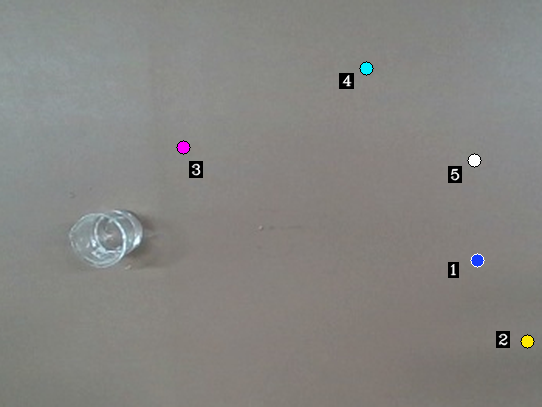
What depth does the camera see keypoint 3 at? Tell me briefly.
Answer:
About 58.6cm from the camera.
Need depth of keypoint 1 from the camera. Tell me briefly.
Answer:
57.4cm or so.
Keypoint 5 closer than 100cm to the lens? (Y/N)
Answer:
Y.
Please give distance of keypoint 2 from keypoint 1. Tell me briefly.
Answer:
approx 9.9cm
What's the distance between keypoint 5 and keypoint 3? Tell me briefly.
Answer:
Around 27.8cm.
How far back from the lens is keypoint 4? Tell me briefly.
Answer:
Estimated at 56.7cm.
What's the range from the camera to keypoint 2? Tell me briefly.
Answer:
About 57.6cm.
